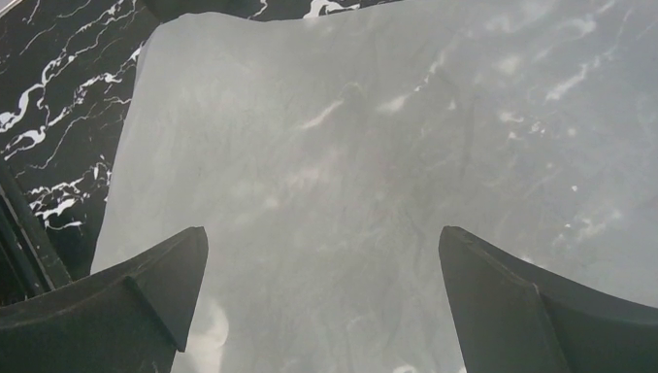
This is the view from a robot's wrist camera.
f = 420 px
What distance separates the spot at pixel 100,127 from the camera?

approximately 43.4 cm

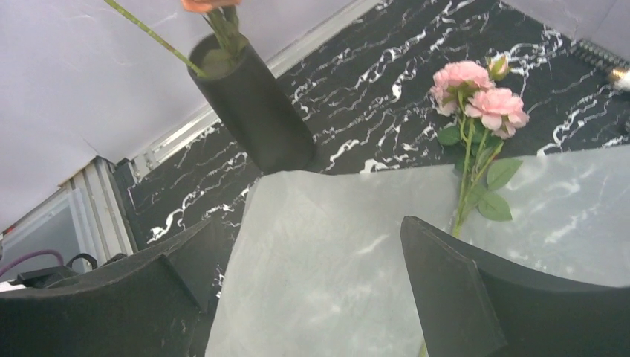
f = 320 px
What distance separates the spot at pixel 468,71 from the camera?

approximately 41.5 cm

